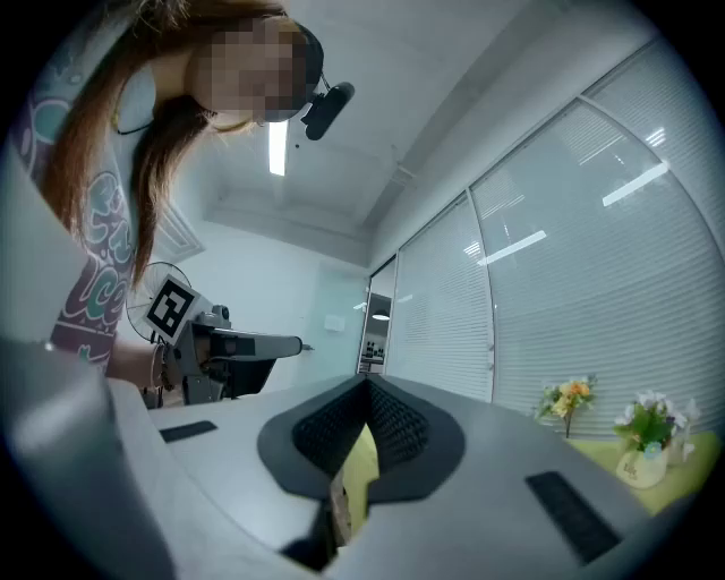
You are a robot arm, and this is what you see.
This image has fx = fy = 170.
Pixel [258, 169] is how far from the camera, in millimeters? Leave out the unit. 2052
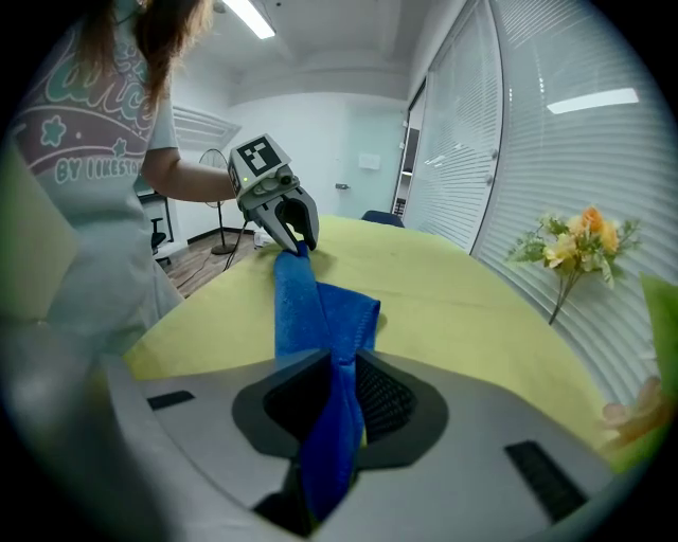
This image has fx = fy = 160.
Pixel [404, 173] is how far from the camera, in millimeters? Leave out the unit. 2018
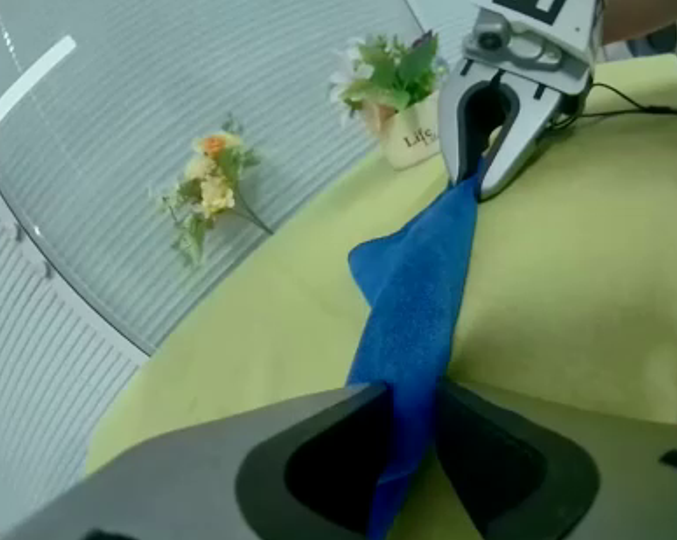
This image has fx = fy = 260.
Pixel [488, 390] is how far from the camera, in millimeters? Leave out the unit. 89
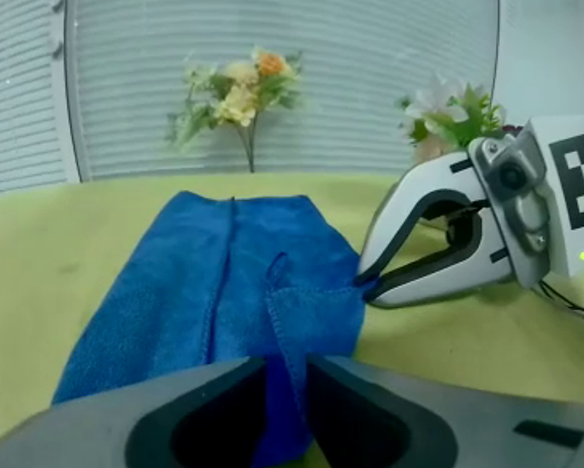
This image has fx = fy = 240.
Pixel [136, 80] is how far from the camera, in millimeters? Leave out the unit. 353
